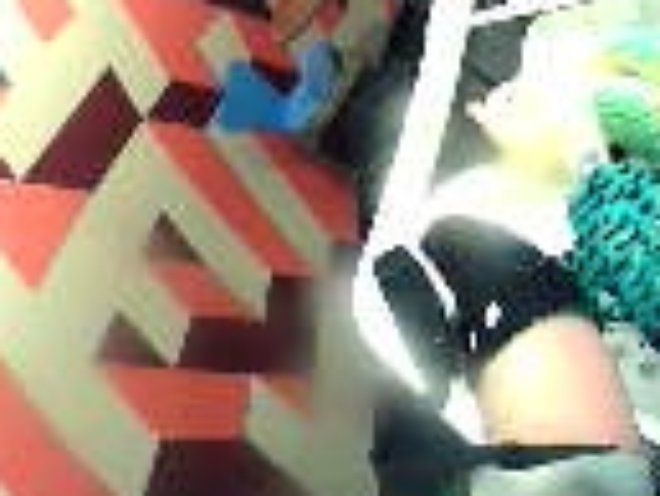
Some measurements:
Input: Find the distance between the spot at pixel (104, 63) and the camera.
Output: 5.9 feet
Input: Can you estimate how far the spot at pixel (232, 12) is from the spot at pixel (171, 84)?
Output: 2.0 feet
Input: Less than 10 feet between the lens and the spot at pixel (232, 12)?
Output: yes
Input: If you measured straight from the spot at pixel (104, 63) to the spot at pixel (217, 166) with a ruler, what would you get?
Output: 2.9 feet
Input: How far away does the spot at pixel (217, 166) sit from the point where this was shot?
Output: 6.7 feet
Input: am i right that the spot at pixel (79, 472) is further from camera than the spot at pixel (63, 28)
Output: no
